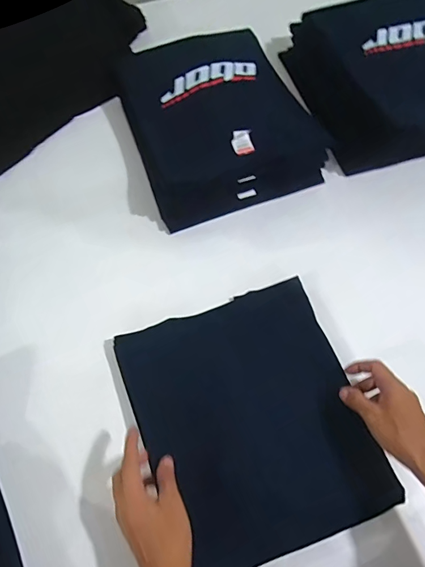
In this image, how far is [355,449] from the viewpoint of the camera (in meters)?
0.58

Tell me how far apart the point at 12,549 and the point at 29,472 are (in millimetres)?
87

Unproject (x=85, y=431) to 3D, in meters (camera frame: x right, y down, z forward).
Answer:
(-0.182, 0.212, 0.607)

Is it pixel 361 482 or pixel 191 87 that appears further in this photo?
pixel 191 87

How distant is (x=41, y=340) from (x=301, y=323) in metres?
0.40

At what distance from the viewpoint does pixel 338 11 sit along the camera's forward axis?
30.27 inches

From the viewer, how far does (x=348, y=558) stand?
0.53 m

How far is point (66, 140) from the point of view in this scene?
82.9 cm

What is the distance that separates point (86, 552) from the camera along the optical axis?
53.0 centimetres

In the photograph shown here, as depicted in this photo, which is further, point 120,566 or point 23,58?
point 23,58

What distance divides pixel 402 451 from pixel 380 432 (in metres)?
0.03

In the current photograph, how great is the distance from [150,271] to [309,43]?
556 millimetres

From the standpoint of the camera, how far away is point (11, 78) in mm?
837

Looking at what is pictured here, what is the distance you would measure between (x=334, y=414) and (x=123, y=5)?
0.89 m

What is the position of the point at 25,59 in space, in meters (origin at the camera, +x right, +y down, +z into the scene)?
(-0.368, -0.440, 0.834)

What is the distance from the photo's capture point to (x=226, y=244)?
29.22 inches

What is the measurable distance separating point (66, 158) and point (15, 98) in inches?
7.13

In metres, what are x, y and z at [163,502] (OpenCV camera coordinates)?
(-0.055, 0.245, 0.476)

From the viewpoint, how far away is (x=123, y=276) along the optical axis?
0.71m

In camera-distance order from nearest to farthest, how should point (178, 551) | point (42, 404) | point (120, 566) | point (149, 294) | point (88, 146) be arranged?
point (178, 551)
point (120, 566)
point (42, 404)
point (149, 294)
point (88, 146)

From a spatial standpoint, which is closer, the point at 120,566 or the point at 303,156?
the point at 120,566

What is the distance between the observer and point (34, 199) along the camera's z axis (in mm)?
770

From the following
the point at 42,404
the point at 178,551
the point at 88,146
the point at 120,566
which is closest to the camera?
the point at 178,551
